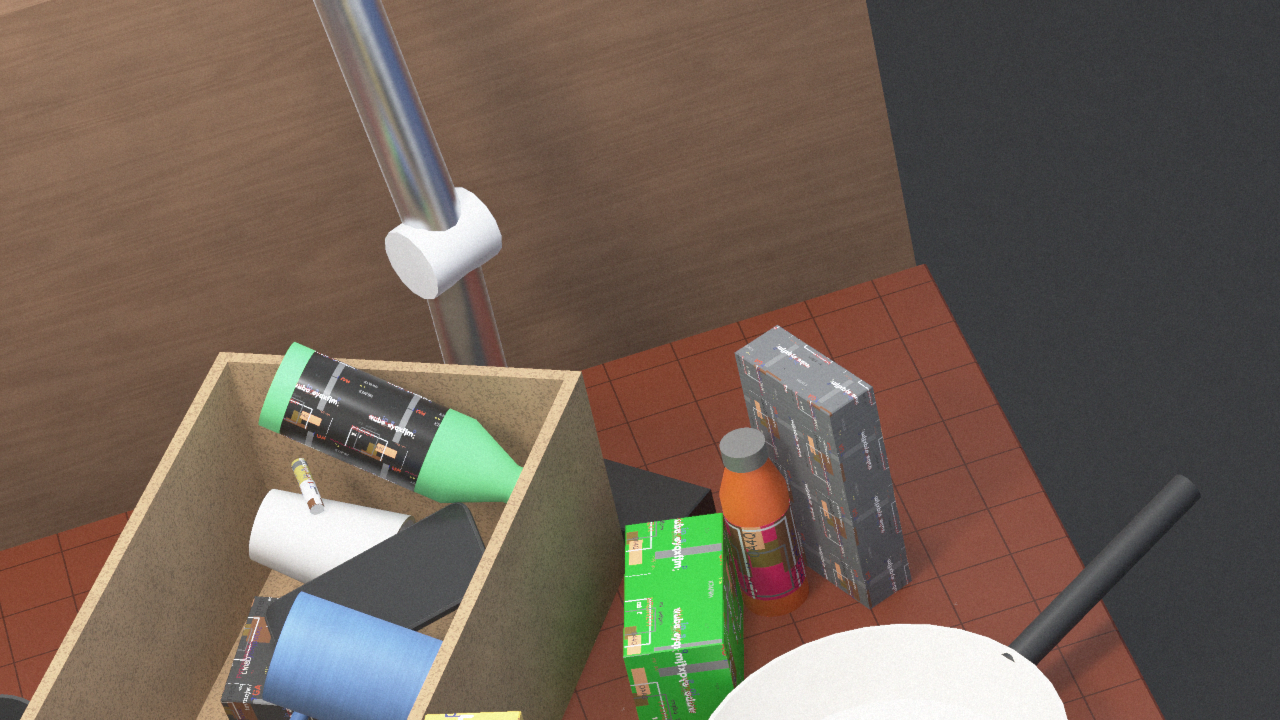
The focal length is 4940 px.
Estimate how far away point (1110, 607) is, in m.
4.43
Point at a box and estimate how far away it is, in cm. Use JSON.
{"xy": [828, 463], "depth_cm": 319.2}
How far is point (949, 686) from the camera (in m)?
3.17
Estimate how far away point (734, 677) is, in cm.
317.5
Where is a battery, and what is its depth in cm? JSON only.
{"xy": [308, 486], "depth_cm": 326.6}
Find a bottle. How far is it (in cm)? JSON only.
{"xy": [761, 526], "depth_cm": 322.2}
